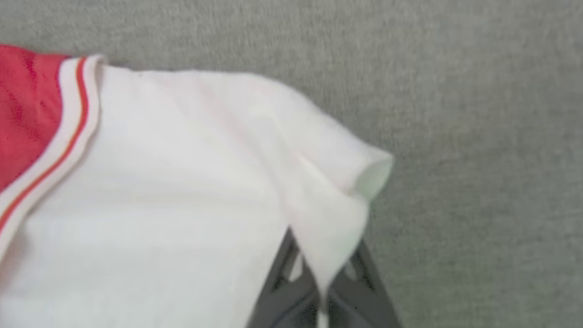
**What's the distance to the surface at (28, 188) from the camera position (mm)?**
155 mm.

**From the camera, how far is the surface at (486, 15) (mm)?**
148 mm.

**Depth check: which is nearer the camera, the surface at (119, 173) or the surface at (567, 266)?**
The surface at (567, 266).

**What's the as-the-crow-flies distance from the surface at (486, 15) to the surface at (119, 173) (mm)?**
133 mm.

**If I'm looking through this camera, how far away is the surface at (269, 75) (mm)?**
156 mm.

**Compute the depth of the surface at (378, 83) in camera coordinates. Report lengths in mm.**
148 mm.

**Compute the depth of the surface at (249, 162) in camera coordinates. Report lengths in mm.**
138 mm.

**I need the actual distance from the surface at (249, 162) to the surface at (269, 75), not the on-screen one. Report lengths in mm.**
35 mm.

